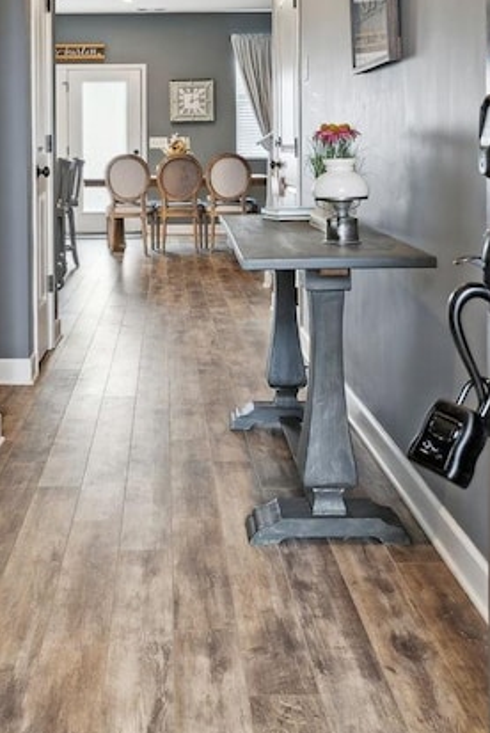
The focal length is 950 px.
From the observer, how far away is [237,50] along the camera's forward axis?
36.0 ft

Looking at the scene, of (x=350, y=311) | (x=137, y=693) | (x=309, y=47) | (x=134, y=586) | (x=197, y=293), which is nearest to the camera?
(x=137, y=693)

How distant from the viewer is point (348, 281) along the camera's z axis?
8.76ft

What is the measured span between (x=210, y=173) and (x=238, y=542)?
697 centimetres

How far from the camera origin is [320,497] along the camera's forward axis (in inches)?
110

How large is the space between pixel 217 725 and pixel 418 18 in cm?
188

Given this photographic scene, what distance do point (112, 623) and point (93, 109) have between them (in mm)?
9880

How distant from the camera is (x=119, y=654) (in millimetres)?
2087

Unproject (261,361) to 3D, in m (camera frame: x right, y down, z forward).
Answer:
(0.08, -0.04, 4.81)

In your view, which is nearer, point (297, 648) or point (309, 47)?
point (297, 648)

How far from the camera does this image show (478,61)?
7.03 ft

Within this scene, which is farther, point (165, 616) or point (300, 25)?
point (300, 25)

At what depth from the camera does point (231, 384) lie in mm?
4357

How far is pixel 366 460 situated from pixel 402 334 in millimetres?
557

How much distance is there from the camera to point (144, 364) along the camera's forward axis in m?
4.73

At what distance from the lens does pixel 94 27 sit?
36.3 ft

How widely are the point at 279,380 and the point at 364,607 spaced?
155 centimetres

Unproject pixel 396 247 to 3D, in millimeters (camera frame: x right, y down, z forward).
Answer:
(420, -337, 2673)

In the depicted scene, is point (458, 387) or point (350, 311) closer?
point (458, 387)

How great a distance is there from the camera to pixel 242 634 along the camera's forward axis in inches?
85.9

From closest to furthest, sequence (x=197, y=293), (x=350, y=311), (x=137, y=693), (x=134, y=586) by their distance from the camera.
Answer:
(x=137, y=693), (x=134, y=586), (x=350, y=311), (x=197, y=293)

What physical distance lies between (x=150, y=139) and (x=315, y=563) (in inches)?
373

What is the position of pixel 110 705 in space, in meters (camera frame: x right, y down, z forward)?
(-0.25, 0.61, 1.90)
